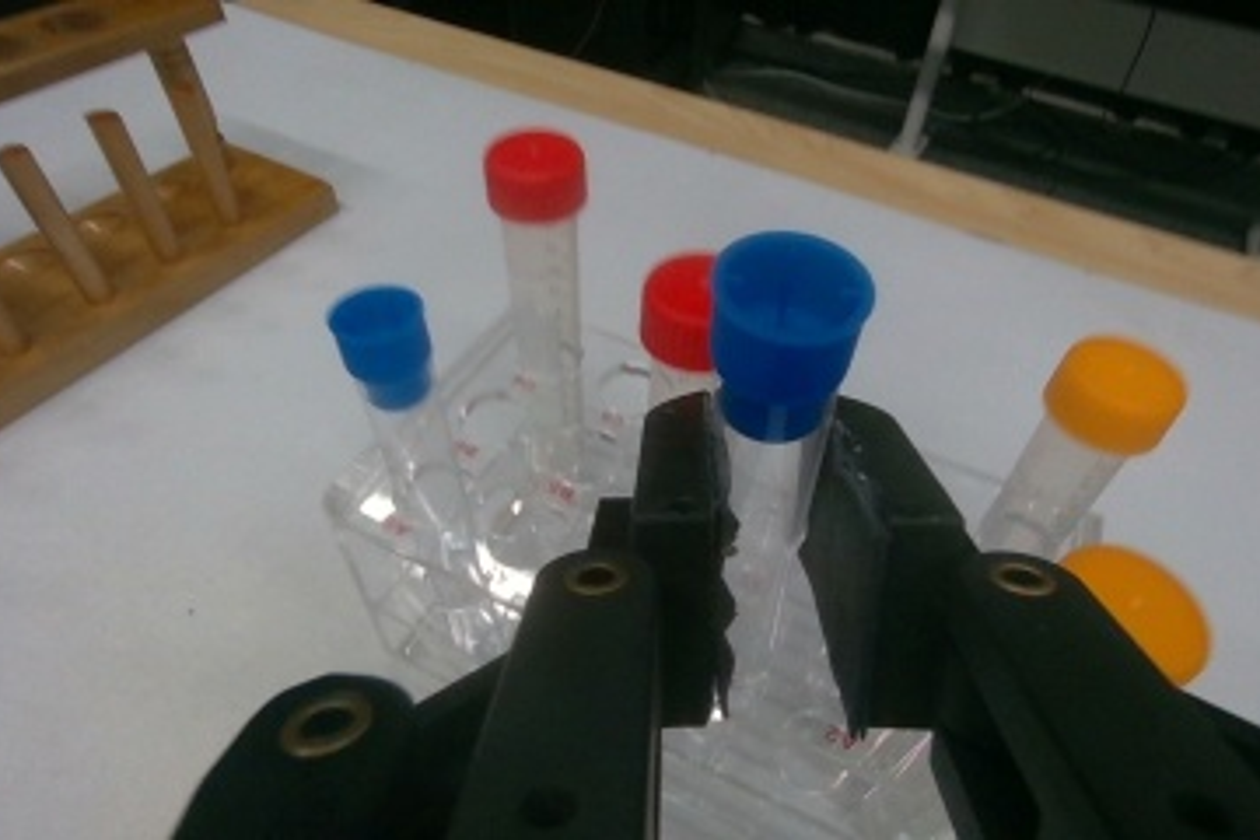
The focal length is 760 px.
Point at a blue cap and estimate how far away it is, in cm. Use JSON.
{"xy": [796, 288], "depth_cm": 6.3}
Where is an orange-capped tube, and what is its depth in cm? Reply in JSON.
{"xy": [1114, 393], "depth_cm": 13.0}
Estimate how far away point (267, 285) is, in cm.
31.2
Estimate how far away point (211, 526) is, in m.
0.23
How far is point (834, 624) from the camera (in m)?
0.09
